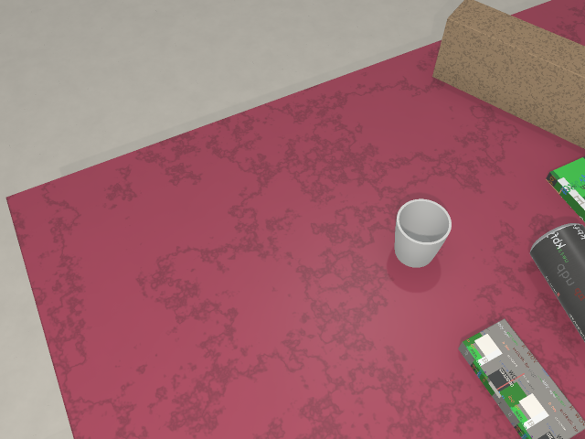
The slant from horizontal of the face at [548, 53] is 0 degrees.
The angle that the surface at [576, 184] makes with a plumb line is 90 degrees.
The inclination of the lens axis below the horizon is 57 degrees.
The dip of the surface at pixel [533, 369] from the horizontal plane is 0 degrees.
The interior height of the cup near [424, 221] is 5.9 cm.
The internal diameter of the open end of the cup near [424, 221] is 5.5 cm.
